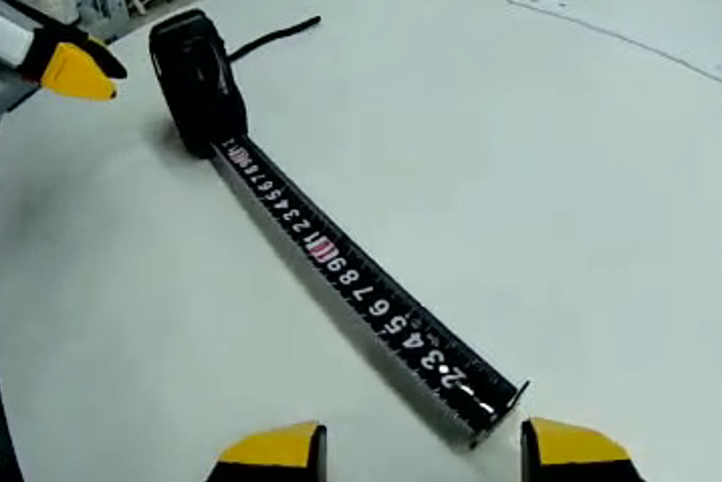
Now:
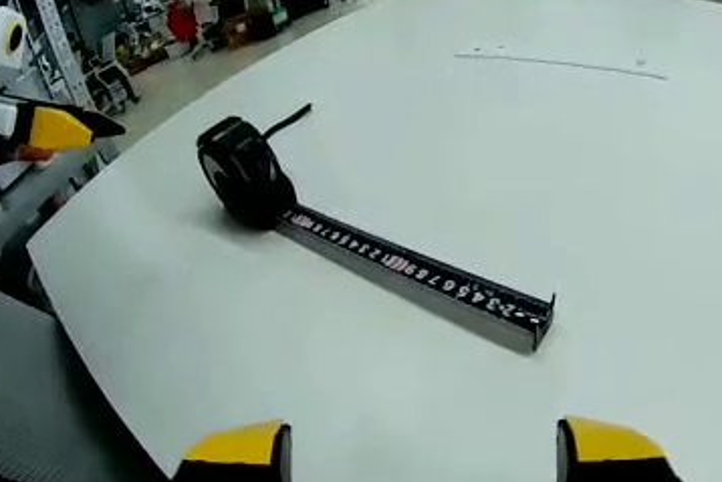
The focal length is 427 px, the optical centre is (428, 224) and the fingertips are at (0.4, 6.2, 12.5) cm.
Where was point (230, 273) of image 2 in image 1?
[148, 202]
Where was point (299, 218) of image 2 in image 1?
[237, 152]
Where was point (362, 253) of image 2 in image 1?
[285, 220]
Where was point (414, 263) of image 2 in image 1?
[345, 256]
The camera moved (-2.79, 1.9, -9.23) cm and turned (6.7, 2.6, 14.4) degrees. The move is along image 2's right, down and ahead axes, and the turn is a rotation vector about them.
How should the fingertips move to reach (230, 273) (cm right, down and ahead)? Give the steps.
Same point in image 1: (148, 202)
Lens distortion: too large to triangulate
Depth by eye: about 30.5 cm
Right of the camera: about -15.4 cm
Down from the camera: about 3.8 cm
Offset = (right, down, depth) - fingertips = (-15.4, 3.8, 30.5) - (0.4, 6.2, 12.5) = (-15.8, -2.4, 18.0) cm
Between the fingers? no
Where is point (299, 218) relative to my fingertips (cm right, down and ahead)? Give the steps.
Same point in image 1: (237, 152)
Lens distortion: too large to triangulate
Depth by eye: about 32.6 cm
Right of the camera: about -10.2 cm
Down from the camera: about -0.4 cm
Offset = (right, down, depth) - fingertips = (-10.2, -0.4, 32.6) - (0.4, 6.2, 12.5) = (-10.6, -6.6, 20.1) cm
Between the fingers? no
